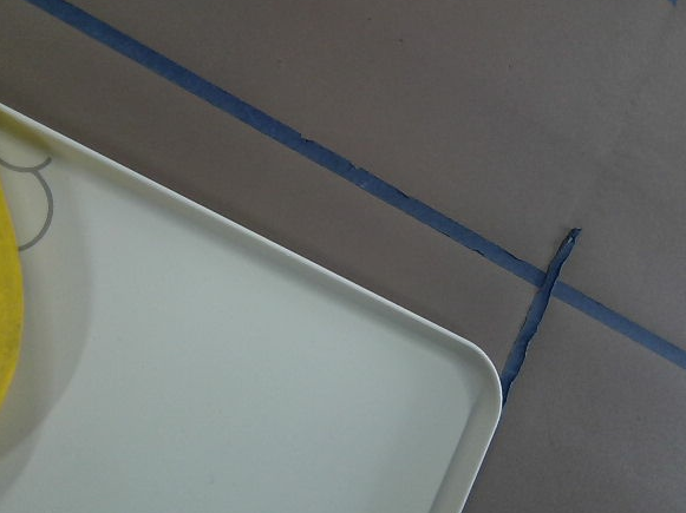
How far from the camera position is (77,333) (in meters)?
0.264

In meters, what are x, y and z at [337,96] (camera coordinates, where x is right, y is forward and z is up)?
(-0.003, 0.301, 0.088)

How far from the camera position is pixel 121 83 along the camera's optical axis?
0.275 metres

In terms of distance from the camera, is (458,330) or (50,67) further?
(458,330)

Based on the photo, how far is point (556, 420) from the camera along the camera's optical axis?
0.325 meters

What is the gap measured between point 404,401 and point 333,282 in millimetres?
77

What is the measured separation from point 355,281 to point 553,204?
13.0 centimetres

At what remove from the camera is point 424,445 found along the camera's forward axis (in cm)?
30.3

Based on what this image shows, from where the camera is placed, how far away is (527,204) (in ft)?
1.068

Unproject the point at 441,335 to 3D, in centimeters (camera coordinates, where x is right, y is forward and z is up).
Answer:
(5.4, 30.2, -4.3)

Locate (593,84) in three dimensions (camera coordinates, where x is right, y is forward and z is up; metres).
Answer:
(0.155, 0.340, 0.107)

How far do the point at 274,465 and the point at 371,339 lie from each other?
8.2 centimetres

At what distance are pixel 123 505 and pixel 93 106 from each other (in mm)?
196

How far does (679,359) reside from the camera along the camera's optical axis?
347 mm

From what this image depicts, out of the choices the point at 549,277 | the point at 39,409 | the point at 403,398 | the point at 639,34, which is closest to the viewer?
the point at 39,409

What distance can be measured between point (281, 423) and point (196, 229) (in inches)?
4.32

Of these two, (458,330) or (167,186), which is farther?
(458,330)

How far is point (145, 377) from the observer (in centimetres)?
27.1

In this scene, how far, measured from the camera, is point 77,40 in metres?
0.271

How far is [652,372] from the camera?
0.342 meters

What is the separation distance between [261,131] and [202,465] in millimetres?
174

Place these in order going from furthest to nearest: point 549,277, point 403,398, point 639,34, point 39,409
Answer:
point 639,34
point 549,277
point 403,398
point 39,409

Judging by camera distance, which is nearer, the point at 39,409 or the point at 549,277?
the point at 39,409
